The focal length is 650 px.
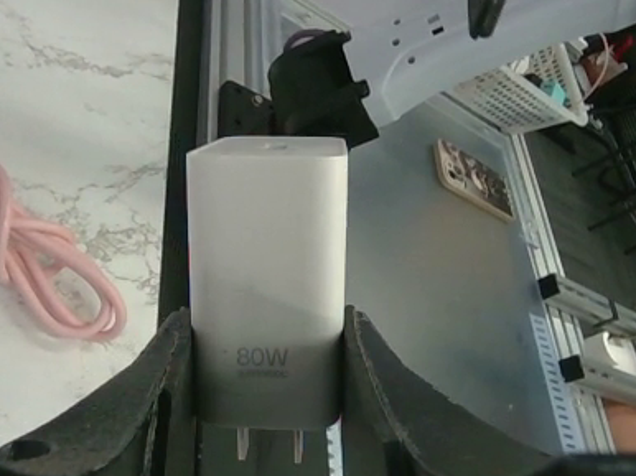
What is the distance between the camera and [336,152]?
126mm

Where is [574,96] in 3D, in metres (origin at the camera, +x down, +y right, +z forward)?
(-0.212, 0.382, 0.989)

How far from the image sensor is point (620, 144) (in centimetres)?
360.2

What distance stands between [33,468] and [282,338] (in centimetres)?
6.9

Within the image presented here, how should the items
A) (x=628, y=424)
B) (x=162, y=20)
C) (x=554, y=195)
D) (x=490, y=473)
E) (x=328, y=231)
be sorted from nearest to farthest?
(x=490, y=473) < (x=328, y=231) < (x=162, y=20) < (x=628, y=424) < (x=554, y=195)

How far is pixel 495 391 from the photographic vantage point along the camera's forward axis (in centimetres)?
69.2

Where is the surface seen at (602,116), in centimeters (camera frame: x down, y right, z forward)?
(-67.7, 157.3, 367.2)

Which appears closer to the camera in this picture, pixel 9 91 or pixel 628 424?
pixel 9 91

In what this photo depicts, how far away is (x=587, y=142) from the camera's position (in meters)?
3.732

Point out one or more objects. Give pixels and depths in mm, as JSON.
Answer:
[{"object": "plug", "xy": [267, 266], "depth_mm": 124}]

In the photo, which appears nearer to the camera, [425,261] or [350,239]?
[350,239]

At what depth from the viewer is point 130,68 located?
544mm

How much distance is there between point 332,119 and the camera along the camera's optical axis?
1.522ft

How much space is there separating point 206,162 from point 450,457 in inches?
2.86

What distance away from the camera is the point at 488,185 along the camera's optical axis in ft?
2.903

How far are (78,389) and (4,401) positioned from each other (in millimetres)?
45

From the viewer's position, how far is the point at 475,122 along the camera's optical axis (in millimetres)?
964

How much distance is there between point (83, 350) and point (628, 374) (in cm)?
73.3
